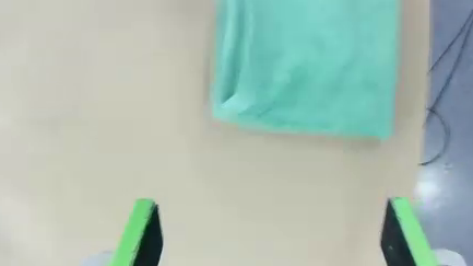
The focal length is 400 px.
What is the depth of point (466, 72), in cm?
122.3
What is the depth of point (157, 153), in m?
0.43
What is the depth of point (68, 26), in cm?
43.2
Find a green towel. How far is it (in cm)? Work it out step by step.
Position in the image: (305, 45)
Endpoints: (216, 26), (400, 43)
Size in pixels = √((400 - 216)² + (43 - 26)²) = 185 px
Actual size ≈ 18.1 cm
Depth = focal length · actual size / size in pixels = 400 · 18.1 / 185 = 39.1 cm
